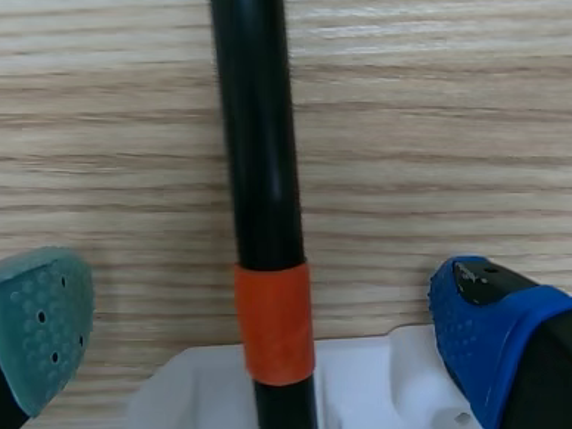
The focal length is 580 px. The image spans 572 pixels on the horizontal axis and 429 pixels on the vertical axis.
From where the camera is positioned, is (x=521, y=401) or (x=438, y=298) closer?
(x=521, y=401)

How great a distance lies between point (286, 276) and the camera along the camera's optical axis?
0.311ft

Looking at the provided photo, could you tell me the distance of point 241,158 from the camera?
9.1 centimetres

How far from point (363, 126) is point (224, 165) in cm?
3.0

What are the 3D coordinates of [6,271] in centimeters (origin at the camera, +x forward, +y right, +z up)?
(10.3, -4.9, -1.0)

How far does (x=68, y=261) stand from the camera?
0.118 m

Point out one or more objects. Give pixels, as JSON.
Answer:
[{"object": "orange band", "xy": [273, 325]}]

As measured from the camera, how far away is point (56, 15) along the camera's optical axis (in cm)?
11.2

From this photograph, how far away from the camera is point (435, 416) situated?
112 millimetres

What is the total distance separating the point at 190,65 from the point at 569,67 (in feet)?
0.242

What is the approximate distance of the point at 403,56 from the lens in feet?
0.369

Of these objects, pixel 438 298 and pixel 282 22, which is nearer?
pixel 282 22

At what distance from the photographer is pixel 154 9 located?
111mm

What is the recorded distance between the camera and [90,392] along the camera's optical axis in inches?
5.64

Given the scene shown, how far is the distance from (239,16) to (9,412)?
7.7 centimetres

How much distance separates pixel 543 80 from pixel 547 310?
0.049 m

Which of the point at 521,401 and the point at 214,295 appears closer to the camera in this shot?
the point at 521,401

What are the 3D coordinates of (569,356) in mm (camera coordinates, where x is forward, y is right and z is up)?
(81, 41, -21)
